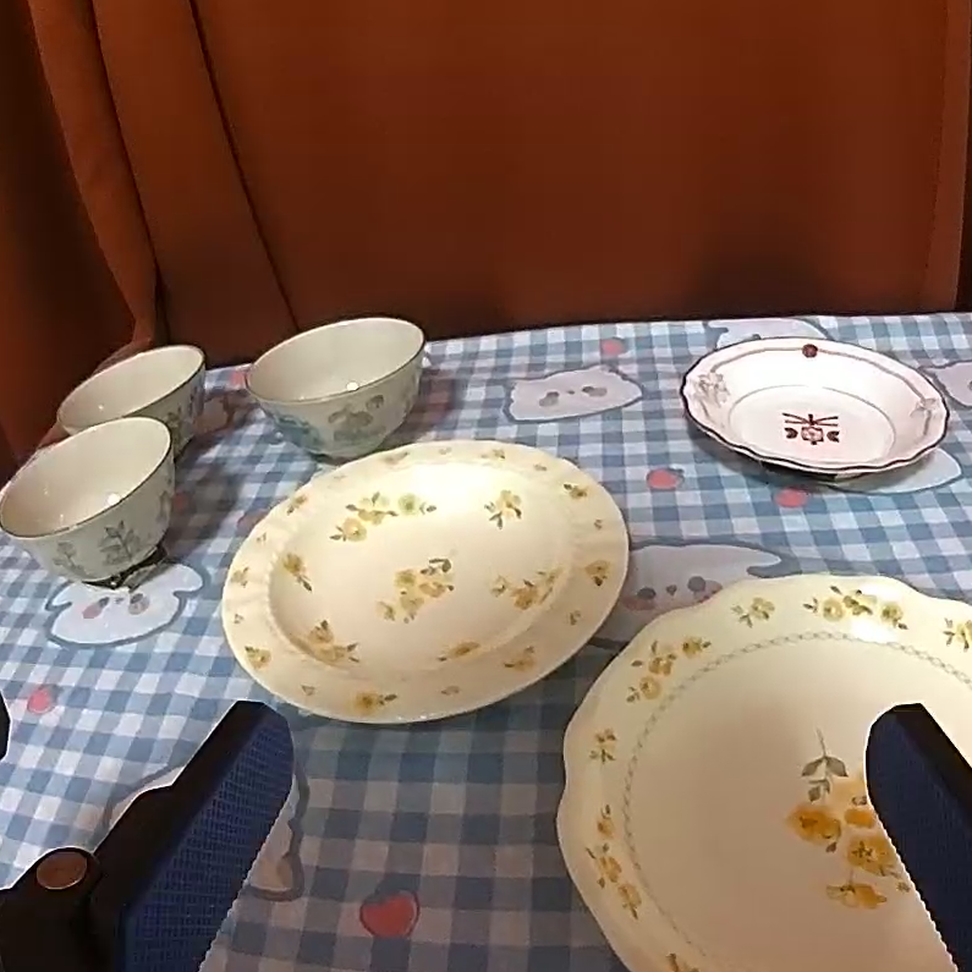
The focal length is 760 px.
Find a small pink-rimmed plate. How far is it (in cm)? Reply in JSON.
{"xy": [824, 407], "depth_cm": 50.7}
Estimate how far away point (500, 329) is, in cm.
65.5
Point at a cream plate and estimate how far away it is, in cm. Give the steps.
Position in the image: (416, 583)
Endpoints: (226, 631), (625, 531)
Span in the image = √((625 - 226)² + (631 - 531)²) = 411 px
True span ≈ 20.2 cm
Distance from the camera = focal length · true span / span in the image = 760 · 20.2 / 411 = 37.4 cm
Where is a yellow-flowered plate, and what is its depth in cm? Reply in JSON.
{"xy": [729, 854], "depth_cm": 25.5}
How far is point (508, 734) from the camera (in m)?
0.317
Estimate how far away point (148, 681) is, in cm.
34.8
